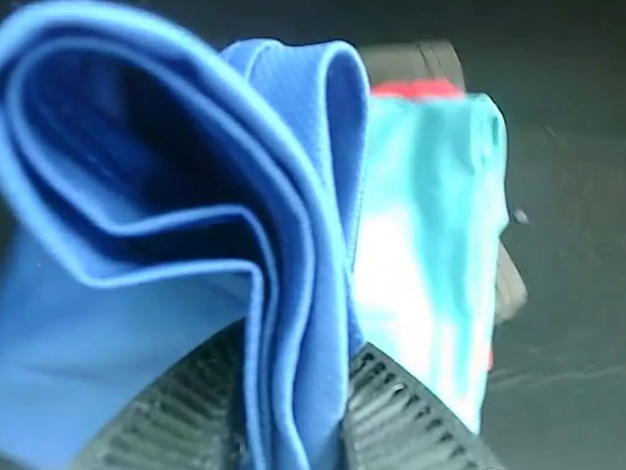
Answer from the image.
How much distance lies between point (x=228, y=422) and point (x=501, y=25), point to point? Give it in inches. 12.3
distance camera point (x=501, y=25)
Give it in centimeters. 33.5
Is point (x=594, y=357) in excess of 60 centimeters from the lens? no
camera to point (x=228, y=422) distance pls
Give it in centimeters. 9.7
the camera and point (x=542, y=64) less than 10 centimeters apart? no
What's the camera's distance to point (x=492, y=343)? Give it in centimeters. 31.0
